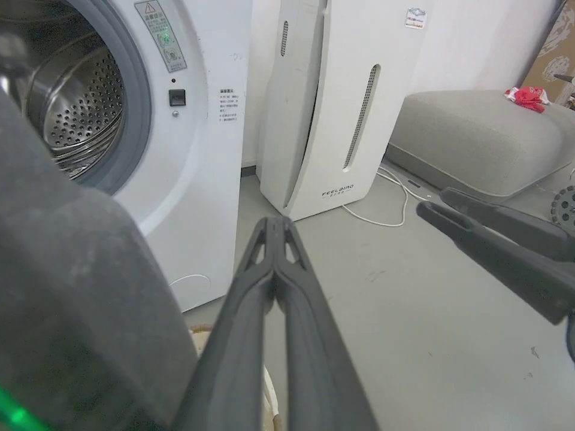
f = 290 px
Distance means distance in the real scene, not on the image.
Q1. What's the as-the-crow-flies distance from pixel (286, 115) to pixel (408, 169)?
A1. roughly 60.8 cm

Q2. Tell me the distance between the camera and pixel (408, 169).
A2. roughly 119.9 cm

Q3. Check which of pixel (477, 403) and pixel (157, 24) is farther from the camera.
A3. pixel (477, 403)

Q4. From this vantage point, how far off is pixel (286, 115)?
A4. roughly 86.6 cm

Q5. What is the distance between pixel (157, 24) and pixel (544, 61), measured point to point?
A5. roughly 218.9 cm

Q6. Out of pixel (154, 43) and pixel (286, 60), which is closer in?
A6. pixel (154, 43)

